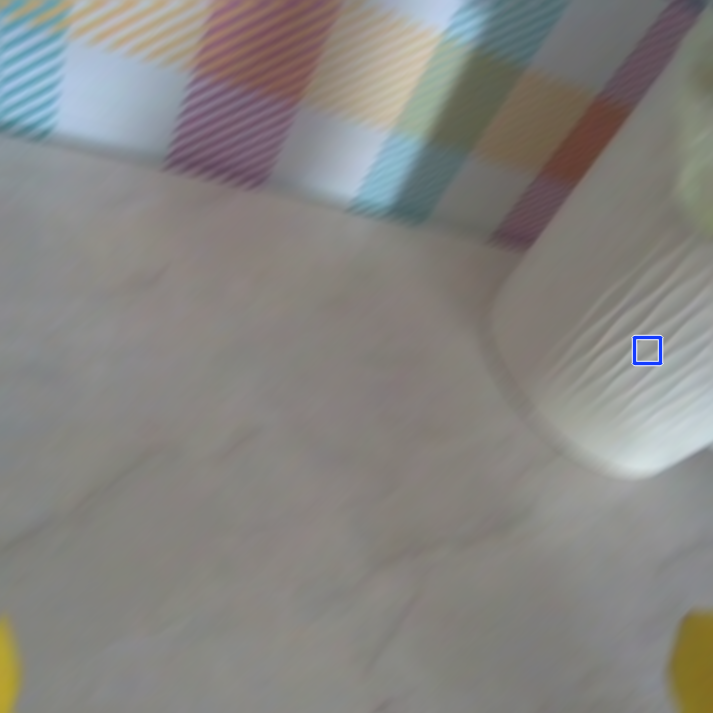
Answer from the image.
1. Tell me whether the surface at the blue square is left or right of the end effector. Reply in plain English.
I'm going with right.
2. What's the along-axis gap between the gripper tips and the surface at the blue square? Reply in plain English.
Around 35.0 cm to go.
